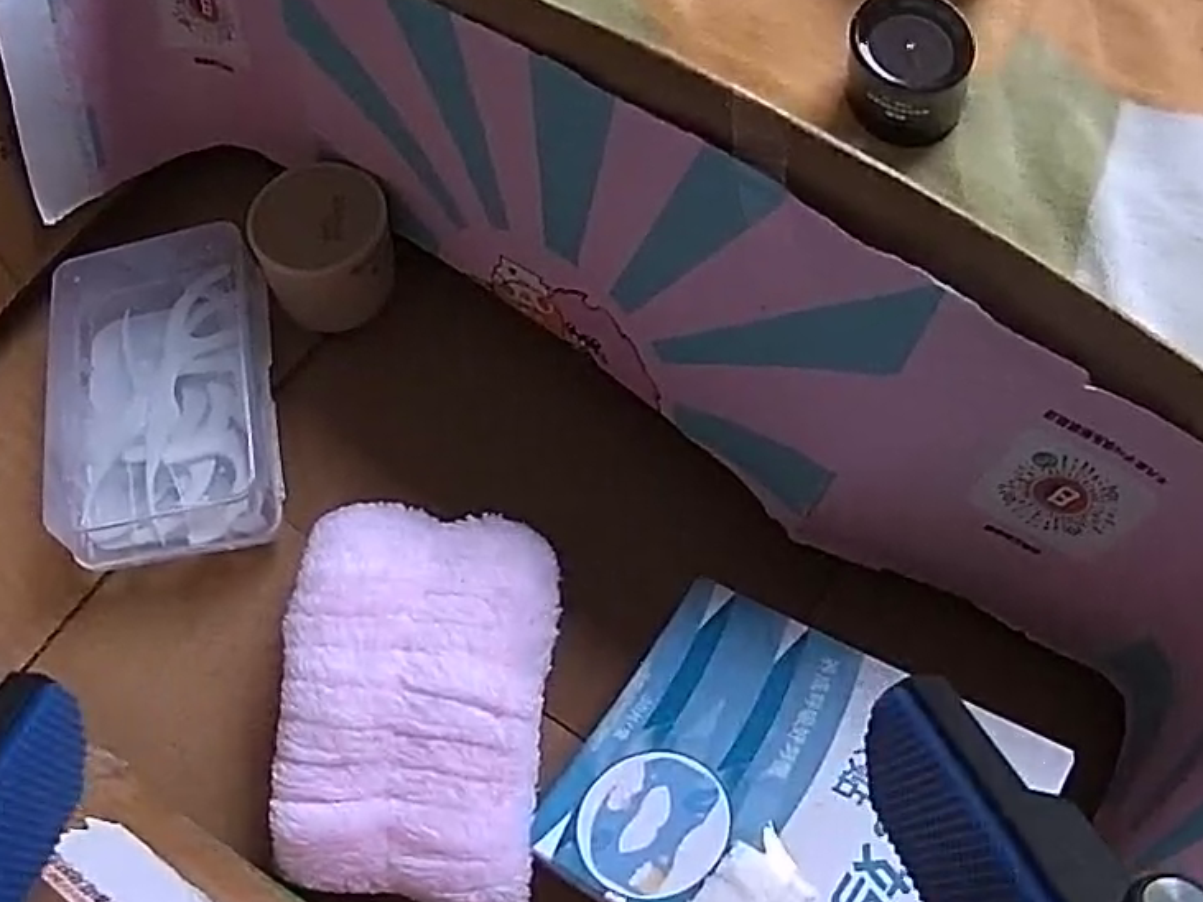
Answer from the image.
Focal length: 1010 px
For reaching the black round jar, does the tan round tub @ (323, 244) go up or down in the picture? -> Up
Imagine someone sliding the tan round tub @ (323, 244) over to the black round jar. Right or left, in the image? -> Right
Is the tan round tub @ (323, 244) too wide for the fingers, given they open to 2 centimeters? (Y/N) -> Y
